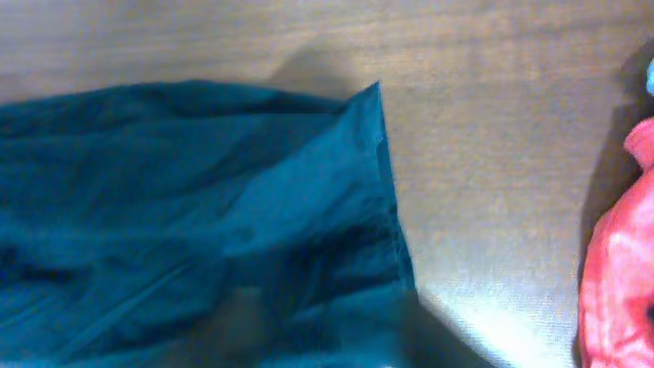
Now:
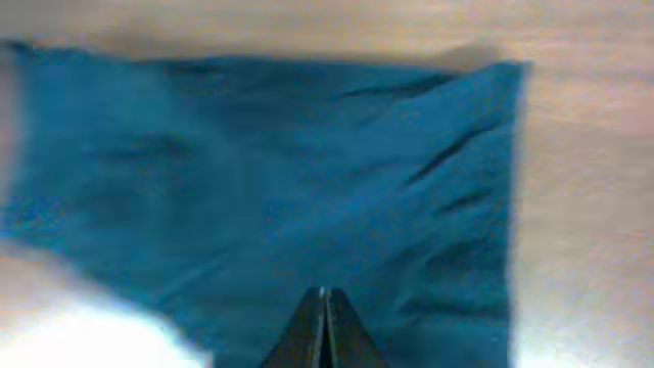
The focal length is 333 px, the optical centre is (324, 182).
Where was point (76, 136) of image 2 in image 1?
out of view
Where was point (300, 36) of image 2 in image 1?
[158, 49]
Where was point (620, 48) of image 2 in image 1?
[416, 25]
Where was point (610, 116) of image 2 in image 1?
[419, 77]
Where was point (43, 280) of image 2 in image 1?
out of view
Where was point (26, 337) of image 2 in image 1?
out of view
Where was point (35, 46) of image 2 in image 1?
out of view
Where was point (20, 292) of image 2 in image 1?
out of view
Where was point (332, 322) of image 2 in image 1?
on the gripper
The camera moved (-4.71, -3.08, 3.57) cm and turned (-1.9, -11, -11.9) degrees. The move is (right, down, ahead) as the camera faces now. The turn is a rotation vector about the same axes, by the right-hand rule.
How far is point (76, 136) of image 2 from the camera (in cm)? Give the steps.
Match in image 1: out of view, so can't triangulate
Depth by eye ≈ 36.6 cm
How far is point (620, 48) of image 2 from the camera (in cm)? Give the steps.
Match in image 1: (416, 25)
Lens distortion: small
Without the rotation = (416, 25) rotated by (1.9, 11, 11.9) degrees = (528, 29)
Parallax in x = 528 - 620 = -92 px
Pixels from centre = 528 - 324 = 204 px
Depth = (focal length · move right - pixels from centre · move ahead) / parallax = (333 · (-4.71) - 204 · 3.57) / (-92) = (-1568.43 - 728.28) / (-92) = -2296.71 / (-92) = 25.0 cm
